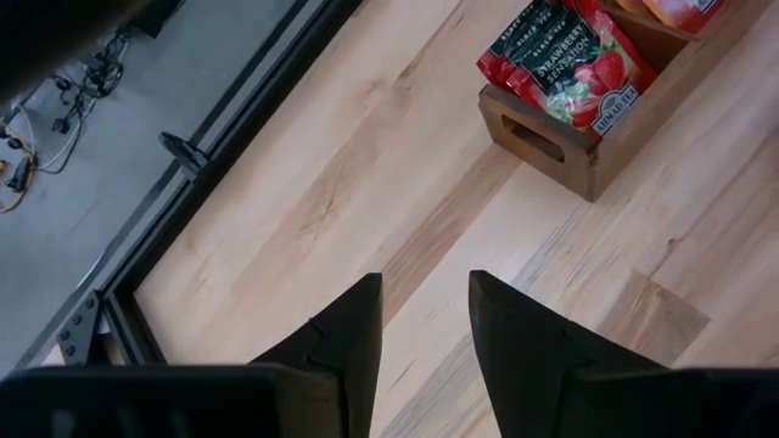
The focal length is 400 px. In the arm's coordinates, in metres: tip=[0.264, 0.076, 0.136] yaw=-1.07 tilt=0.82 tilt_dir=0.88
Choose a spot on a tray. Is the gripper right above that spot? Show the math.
Tray: at (572, 145)
Where the gripper would land: (500, 341)
Offset right in the image ≈ 0.052 m
Offset up in the image ≈ 0.081 m
Image right, in the arm's axes = (cos(yaw), sin(yaw)) = (cos(-1.07), sin(-1.07)) = (0.480, -0.877)
Image up, in the arm's axes = (-sin(yaw), cos(yaw)) = (0.877, 0.480)
Move = offset right · image right + offset up · image up = 0.052 · (0.480, -0.877) + 0.081 · (0.877, 0.480) = (0.096, -0.007) m
New position = tip + move = (0.264, 0.076) + (0.096, -0.007) = (0.360, 0.069) m
Distance to move = √(0.096² + (-0.007)²) = 0.096 m
Lined up (within 0.02 m)? 0.096 ≥ 0.02, so no
